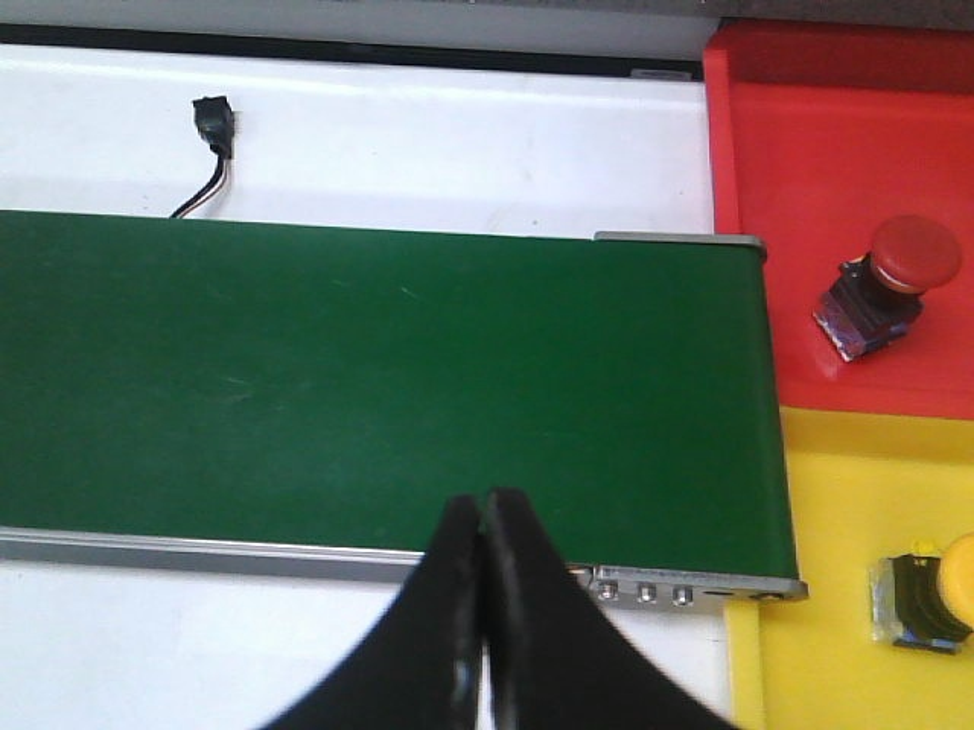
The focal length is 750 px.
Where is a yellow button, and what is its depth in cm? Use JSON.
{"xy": [954, 577], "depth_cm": 28.1}
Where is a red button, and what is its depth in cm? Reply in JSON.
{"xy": [915, 251], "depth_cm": 33.7}
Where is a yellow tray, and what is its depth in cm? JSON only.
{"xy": [880, 482], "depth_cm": 36.5}
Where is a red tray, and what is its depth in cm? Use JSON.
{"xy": [843, 125], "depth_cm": 47.2}
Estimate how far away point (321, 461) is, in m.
0.306
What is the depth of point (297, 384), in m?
0.321
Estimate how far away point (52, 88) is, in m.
0.496
